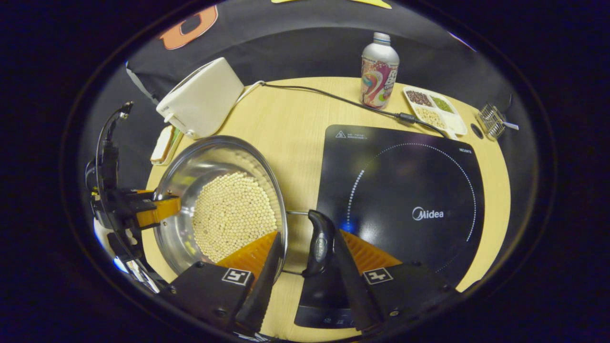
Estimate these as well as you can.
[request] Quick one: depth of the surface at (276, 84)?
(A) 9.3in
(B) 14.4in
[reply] B
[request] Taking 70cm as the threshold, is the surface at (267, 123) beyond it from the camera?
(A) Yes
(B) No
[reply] B
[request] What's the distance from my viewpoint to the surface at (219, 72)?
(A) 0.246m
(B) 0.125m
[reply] A
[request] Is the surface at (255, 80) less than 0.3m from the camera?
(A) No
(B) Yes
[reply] A
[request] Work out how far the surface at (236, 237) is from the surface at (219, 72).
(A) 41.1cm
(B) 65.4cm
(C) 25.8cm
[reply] A
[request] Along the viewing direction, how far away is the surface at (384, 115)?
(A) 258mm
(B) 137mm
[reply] A
